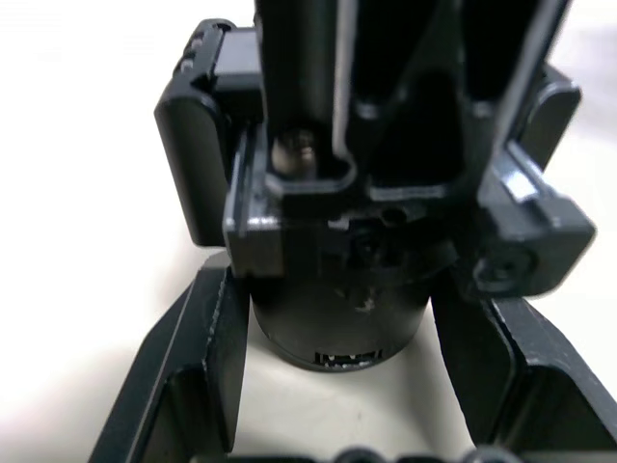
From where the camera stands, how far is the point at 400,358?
9.7 cm

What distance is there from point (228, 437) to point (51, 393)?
5.7 cm

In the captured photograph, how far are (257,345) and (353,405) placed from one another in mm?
27

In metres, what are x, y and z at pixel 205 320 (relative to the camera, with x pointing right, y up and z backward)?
(-0.018, -0.016, -0.065)

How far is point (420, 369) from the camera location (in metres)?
0.095

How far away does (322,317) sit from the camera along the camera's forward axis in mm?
74

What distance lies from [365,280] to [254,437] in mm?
52

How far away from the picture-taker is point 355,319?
0.074 meters

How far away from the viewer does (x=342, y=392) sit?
0.092m

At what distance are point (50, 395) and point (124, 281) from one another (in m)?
0.036

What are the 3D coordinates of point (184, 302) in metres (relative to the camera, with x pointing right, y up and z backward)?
(-0.023, -0.013, -0.070)

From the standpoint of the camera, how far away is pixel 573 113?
0.205 feet

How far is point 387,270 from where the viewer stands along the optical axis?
61 mm

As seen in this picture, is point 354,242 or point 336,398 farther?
point 336,398

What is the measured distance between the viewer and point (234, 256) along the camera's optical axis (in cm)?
5.7

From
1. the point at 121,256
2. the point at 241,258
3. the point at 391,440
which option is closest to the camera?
the point at 241,258

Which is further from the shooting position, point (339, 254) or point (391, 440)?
point (391, 440)

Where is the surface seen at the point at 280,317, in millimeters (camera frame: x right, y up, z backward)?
(-6, -18, -78)

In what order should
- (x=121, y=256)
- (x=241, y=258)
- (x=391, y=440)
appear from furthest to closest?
(x=121, y=256), (x=391, y=440), (x=241, y=258)

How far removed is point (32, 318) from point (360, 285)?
0.339ft

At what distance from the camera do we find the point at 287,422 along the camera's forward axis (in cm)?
8.8

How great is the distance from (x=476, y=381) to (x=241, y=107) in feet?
0.207

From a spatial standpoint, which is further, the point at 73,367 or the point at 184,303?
the point at 73,367
